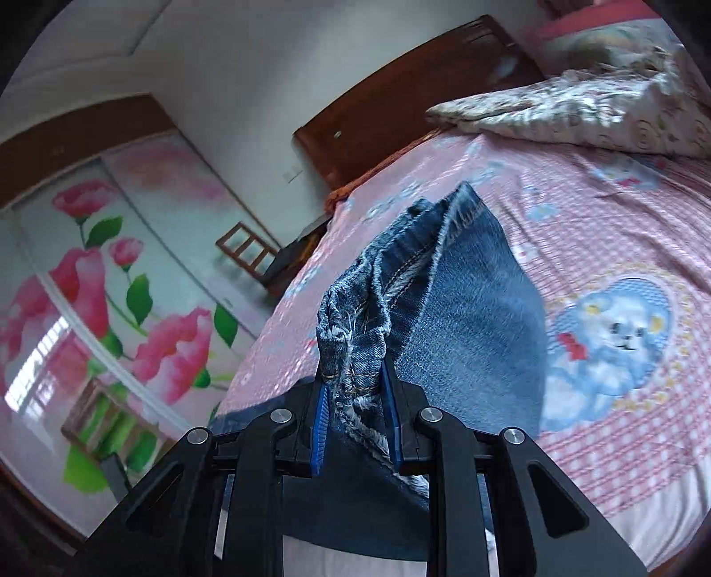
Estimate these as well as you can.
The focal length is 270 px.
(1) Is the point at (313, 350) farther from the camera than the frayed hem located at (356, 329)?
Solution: Yes.
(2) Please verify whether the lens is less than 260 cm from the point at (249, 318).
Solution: Yes.
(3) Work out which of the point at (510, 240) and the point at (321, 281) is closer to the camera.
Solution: point at (510, 240)
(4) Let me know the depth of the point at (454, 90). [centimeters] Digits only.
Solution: 137.5
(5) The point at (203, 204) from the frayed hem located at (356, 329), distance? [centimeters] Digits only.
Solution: 226.4
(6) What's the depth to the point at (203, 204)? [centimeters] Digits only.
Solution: 186.6
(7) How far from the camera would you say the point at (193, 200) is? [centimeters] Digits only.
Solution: 179.2
